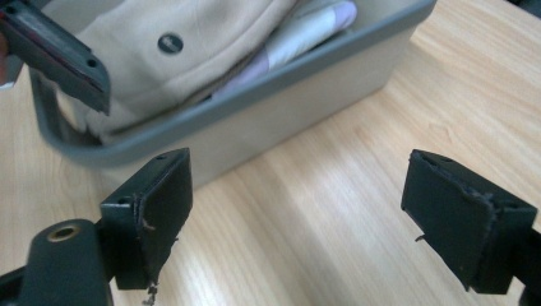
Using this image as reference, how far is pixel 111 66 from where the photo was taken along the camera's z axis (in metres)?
0.169

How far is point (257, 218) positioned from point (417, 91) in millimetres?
185

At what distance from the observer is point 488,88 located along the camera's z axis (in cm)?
24.9

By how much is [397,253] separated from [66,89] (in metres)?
0.203

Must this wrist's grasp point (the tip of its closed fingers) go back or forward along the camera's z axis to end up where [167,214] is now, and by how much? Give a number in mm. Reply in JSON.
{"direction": "back", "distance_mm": 36}

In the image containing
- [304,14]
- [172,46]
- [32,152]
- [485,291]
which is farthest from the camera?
[32,152]

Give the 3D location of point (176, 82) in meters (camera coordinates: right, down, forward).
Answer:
(-0.058, -0.044, 0.172)

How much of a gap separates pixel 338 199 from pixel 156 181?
0.158 m

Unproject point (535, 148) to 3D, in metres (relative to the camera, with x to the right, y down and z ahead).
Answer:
(0.209, -0.003, 0.217)

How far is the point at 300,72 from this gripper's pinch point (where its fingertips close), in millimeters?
72

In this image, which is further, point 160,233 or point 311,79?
point 311,79

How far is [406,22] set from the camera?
17.8cm

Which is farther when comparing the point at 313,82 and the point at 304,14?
the point at 304,14

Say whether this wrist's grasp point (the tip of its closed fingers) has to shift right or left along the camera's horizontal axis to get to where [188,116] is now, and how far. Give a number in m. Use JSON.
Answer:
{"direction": "left", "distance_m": 0.050}

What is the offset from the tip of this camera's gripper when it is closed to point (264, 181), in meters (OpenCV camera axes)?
(-0.013, 0.016, 0.104)

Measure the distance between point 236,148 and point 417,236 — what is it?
0.137 m

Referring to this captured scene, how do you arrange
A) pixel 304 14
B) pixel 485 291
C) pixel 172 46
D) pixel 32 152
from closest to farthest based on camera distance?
pixel 485 291
pixel 172 46
pixel 304 14
pixel 32 152

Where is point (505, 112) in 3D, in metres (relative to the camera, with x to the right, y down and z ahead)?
(0.202, -0.034, 0.235)

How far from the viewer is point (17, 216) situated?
21.2 centimetres

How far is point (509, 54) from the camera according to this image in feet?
0.884

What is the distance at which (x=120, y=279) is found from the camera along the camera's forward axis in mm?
66

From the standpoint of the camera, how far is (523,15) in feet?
0.973

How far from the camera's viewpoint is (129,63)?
169mm

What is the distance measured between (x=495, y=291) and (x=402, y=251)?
12.8 cm

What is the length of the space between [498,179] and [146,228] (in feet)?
0.802

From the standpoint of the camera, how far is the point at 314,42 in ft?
0.700

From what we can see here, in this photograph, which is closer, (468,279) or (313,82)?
(468,279)
